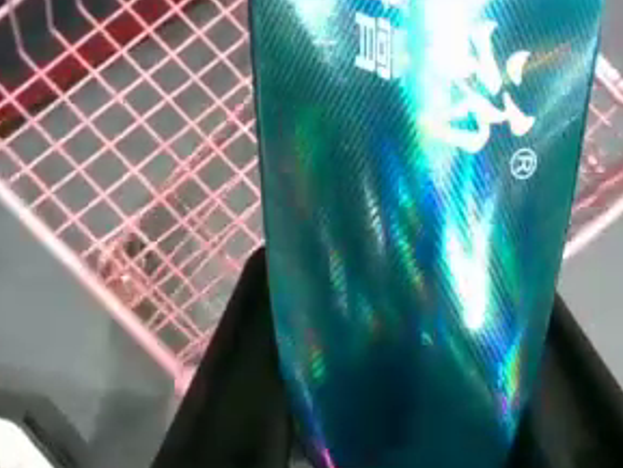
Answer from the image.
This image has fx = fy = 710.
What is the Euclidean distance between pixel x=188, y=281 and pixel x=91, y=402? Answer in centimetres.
around 23.8 centimetres
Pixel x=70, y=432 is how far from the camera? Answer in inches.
around 40.2 inches
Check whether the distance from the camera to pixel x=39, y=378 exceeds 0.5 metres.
yep
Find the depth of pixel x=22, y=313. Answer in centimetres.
around 104.0 centimetres
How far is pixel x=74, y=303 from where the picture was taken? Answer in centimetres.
around 104.9 centimetres
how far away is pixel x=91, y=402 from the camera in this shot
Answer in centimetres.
around 103.4 centimetres
